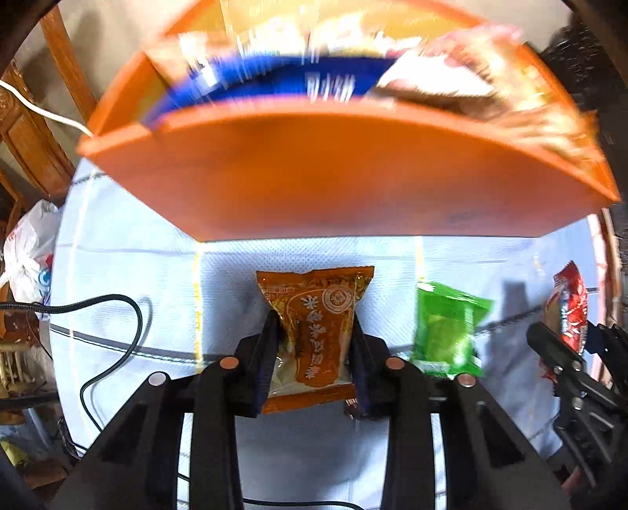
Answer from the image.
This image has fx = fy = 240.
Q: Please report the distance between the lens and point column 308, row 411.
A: roughly 5.1 inches
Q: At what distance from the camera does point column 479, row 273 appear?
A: roughly 6.0 inches
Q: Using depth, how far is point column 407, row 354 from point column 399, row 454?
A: roughly 4.2 inches
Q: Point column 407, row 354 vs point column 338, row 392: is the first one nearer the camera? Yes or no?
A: no
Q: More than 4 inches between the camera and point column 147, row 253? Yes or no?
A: yes
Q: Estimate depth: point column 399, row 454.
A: roughly 1.6 inches
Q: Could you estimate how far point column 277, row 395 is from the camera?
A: roughly 4.2 inches
